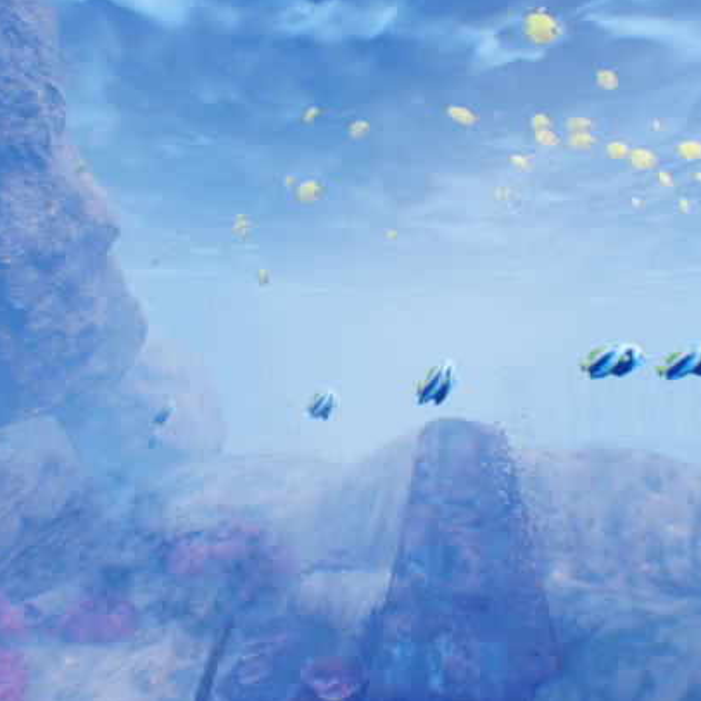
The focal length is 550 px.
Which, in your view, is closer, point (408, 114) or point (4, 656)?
point (4, 656)

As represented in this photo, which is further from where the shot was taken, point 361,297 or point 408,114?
point 361,297

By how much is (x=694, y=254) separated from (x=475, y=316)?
3595 centimetres

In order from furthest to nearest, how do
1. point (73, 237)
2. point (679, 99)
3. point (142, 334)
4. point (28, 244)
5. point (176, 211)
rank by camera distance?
1. point (176, 211)
2. point (142, 334)
3. point (679, 99)
4. point (73, 237)
5. point (28, 244)

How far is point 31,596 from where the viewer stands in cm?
1306

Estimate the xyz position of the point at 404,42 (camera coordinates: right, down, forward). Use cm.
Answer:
(131, -743, 1239)

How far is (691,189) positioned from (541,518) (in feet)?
55.7

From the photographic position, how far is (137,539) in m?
15.7

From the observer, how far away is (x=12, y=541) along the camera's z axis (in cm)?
1189

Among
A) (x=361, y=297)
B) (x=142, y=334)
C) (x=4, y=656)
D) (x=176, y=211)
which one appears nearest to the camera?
(x=4, y=656)

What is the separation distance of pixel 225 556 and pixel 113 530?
175 inches

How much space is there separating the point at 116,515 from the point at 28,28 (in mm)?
13393

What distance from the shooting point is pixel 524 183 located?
2130 centimetres

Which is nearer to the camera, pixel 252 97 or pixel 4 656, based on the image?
pixel 4 656

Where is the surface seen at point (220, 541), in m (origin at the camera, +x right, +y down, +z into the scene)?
(-3.04, 4.45, 14.26)

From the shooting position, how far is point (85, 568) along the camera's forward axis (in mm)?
14646

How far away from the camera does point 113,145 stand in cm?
1970

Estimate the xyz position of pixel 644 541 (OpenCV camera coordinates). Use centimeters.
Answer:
(547, 346, 1029)

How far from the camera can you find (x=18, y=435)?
12479mm

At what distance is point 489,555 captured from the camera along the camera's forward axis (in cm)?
923

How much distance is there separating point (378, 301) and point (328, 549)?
149ft

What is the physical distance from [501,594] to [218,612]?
6.72m

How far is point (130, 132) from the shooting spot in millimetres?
18452
